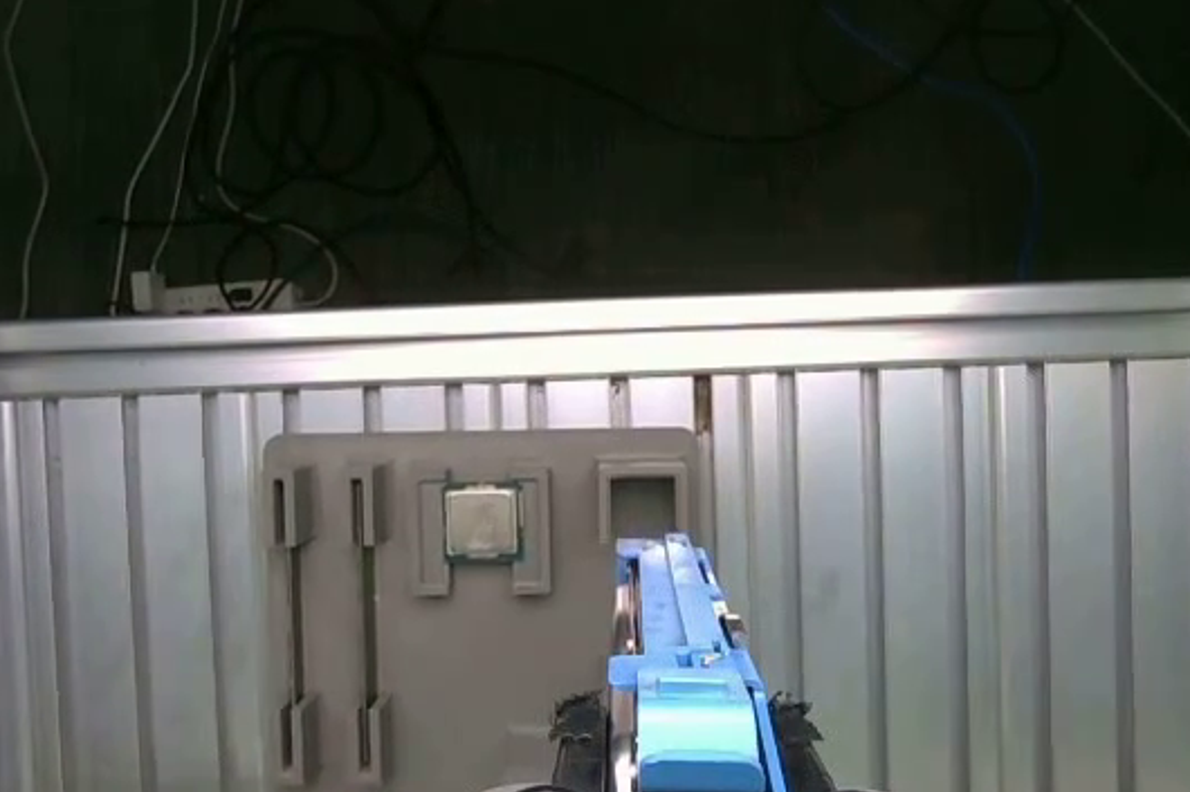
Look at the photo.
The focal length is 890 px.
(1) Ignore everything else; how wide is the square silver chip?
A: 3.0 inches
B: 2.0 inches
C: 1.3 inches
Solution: C: 1.3 inches
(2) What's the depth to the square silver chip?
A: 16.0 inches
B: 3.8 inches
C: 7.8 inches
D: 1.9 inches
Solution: A: 16.0 inches
